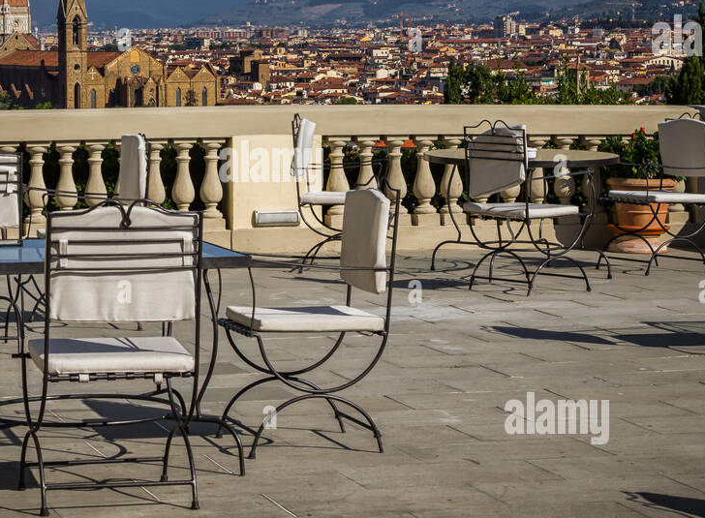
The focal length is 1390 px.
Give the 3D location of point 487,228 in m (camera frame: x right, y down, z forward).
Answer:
(1.19, -0.28, 12.39)

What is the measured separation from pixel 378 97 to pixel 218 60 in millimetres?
25063

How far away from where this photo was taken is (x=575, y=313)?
890cm

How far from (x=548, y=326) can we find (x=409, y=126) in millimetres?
3872

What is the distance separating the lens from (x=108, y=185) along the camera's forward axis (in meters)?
12.0

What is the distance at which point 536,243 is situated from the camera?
34.4 feet

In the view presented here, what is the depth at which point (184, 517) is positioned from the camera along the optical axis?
4.60 metres

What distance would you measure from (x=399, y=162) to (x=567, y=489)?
6.30 m

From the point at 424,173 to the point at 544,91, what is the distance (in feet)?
35.3

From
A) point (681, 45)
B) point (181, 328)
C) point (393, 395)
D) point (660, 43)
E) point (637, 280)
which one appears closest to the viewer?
point (393, 395)

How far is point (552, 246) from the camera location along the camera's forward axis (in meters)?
11.8

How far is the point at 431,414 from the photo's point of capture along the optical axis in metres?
6.14

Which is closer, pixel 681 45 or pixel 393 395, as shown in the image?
pixel 393 395

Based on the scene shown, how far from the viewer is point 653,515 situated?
470 cm

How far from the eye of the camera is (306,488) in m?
4.99

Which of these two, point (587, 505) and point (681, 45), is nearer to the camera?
point (587, 505)

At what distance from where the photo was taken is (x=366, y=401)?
6384 millimetres

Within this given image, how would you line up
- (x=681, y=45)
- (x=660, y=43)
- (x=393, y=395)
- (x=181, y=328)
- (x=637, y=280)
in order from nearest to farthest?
(x=393, y=395) → (x=181, y=328) → (x=637, y=280) → (x=660, y=43) → (x=681, y=45)

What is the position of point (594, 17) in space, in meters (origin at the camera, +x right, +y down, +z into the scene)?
(9.72, -9.72, 56.31)

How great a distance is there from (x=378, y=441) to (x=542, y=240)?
5.36 m

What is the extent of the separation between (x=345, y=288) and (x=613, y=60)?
93.6 feet

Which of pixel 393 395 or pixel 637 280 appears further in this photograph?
pixel 637 280

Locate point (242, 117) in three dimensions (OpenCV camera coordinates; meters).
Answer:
(-0.90, -1.16, 11.39)
